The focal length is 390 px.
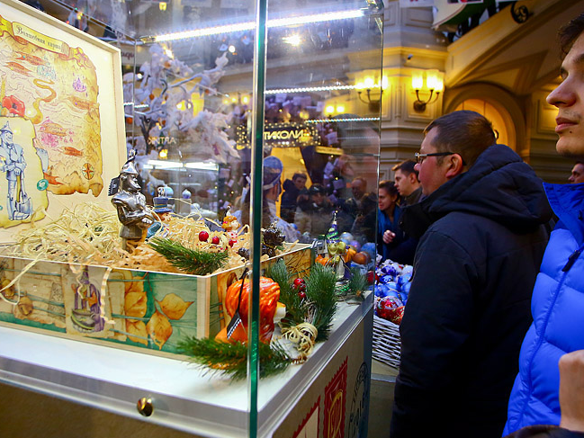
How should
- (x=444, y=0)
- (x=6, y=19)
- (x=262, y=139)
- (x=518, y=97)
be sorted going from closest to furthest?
(x=262, y=139)
(x=6, y=19)
(x=444, y=0)
(x=518, y=97)

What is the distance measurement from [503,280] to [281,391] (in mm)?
720

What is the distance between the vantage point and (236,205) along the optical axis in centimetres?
127

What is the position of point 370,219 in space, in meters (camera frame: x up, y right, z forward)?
(0.00, 0.31, 1.49)

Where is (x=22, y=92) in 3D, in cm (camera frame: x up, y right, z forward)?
(41, -86, 131)

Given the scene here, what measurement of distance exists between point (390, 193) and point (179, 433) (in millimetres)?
2340

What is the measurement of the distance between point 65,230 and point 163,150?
2.04 ft

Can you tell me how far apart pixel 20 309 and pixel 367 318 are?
919mm

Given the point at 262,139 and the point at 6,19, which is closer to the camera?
the point at 262,139

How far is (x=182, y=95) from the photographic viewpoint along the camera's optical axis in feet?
5.19

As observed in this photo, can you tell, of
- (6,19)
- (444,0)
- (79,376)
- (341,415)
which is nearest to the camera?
(79,376)

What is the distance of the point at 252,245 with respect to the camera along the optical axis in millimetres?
522

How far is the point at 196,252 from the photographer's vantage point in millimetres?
810

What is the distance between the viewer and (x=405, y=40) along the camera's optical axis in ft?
16.7

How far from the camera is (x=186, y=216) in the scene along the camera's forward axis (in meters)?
1.23

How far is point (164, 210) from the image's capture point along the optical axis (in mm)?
1218

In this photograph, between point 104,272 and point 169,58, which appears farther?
point 169,58

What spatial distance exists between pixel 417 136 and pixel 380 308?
13.9 ft

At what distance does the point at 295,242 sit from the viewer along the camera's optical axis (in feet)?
3.80

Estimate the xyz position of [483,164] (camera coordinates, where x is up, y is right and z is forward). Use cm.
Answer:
(16, 56, 110)

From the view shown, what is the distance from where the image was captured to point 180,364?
684mm

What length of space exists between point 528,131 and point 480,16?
207 cm

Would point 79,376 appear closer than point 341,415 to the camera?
Yes
